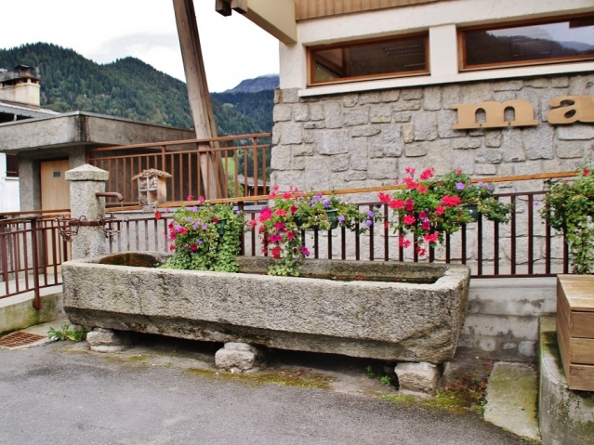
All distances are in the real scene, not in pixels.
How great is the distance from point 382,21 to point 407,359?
4.35 metres

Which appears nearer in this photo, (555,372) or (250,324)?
(555,372)

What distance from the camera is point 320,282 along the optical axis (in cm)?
372

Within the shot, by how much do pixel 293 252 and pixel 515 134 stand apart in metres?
3.09

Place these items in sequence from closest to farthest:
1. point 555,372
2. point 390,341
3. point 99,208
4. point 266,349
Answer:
point 555,372
point 390,341
point 266,349
point 99,208

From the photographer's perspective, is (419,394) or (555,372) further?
(419,394)

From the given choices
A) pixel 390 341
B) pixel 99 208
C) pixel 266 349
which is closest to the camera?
pixel 390 341

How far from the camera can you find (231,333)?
414 cm

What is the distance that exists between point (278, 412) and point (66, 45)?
3369 cm

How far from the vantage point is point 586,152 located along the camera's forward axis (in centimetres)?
580

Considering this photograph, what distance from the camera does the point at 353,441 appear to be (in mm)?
2997

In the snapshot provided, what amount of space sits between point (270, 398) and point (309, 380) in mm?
419

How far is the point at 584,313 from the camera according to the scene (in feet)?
8.95

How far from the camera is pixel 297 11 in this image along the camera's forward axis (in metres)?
6.72

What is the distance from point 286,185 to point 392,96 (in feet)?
5.44

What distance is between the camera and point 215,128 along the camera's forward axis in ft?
28.1

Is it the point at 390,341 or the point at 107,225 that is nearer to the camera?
the point at 390,341

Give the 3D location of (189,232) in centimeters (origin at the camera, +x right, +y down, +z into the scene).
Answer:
(-94, 9, 475)

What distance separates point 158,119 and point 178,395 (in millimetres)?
16886

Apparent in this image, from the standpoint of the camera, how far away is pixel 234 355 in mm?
4093

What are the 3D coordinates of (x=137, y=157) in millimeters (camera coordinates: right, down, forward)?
(-2662, -1083, 9012)

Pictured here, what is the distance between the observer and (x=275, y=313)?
3873 millimetres

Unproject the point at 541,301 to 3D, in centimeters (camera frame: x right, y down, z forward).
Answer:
(186, 60, 418)
